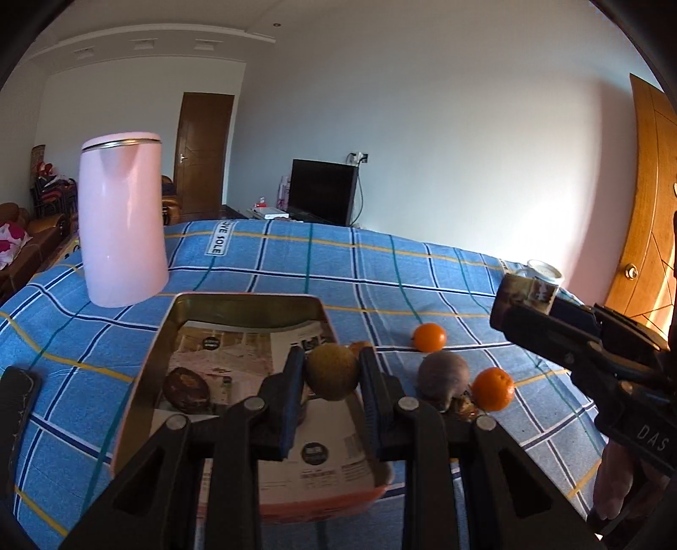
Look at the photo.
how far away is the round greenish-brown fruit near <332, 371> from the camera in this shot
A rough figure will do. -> 11 cm
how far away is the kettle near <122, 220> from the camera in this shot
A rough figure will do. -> 22 cm
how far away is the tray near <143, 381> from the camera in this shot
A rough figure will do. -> 13 cm
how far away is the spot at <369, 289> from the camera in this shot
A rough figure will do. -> 40 cm
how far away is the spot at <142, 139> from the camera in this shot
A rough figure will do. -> 20 cm
